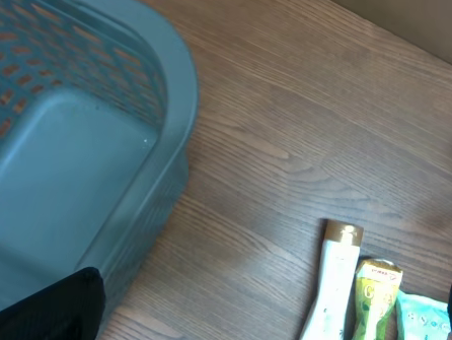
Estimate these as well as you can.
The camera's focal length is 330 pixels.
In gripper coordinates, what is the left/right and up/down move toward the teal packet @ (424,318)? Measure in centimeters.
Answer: Move 20.4 cm to the right and 29.3 cm down.
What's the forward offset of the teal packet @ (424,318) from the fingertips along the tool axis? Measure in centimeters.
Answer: 23.3 cm or so.
